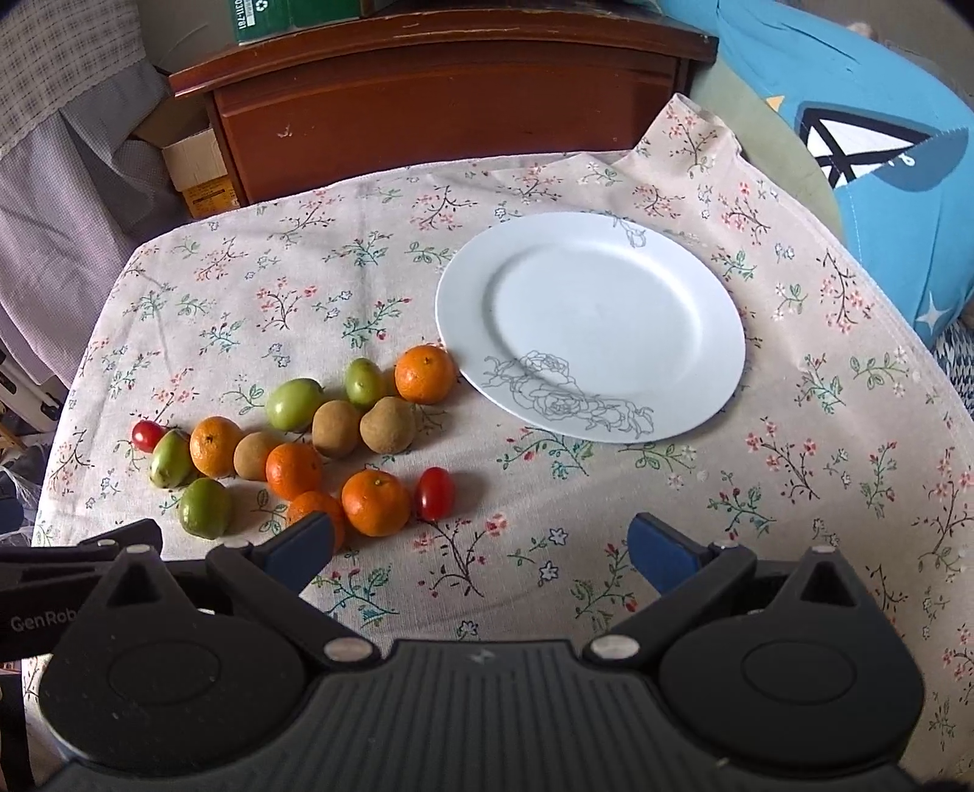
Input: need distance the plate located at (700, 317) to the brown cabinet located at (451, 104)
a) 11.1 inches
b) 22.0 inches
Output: a) 11.1 inches
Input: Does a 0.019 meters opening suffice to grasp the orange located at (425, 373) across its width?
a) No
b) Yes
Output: a) No
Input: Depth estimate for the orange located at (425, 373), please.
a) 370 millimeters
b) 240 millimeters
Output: b) 240 millimeters
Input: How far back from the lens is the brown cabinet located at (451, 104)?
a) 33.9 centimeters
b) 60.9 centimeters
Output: a) 33.9 centimeters
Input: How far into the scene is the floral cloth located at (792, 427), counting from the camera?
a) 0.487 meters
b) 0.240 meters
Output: b) 0.240 meters
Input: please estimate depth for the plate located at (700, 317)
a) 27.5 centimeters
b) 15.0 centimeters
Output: a) 27.5 centimeters
